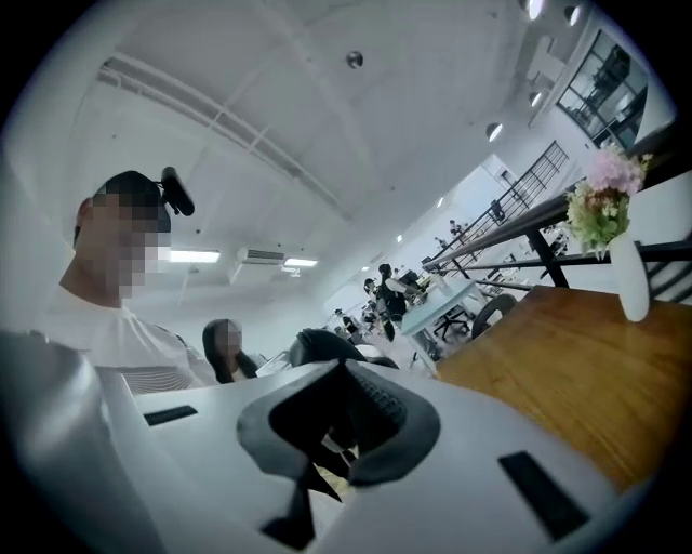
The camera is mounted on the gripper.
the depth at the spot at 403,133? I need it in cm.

Close to 269.2 centimetres.

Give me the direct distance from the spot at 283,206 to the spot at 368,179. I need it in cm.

I get 212.0 centimetres.

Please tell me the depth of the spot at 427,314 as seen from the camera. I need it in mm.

1376 millimetres, roughly.

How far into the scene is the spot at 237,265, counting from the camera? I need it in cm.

Maybe 245.0 centimetres.

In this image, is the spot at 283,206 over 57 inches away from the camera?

yes

